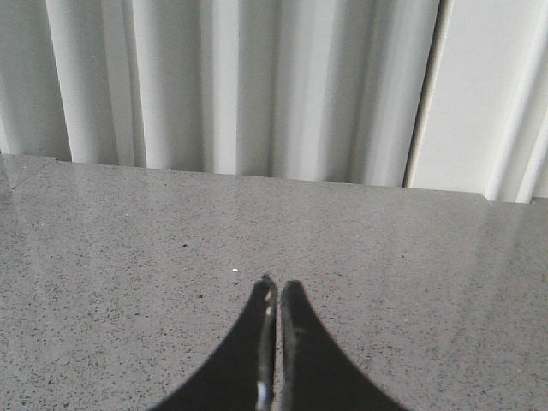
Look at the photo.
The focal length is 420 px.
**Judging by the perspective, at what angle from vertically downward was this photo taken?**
62 deg

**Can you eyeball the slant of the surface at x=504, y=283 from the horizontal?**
0 deg

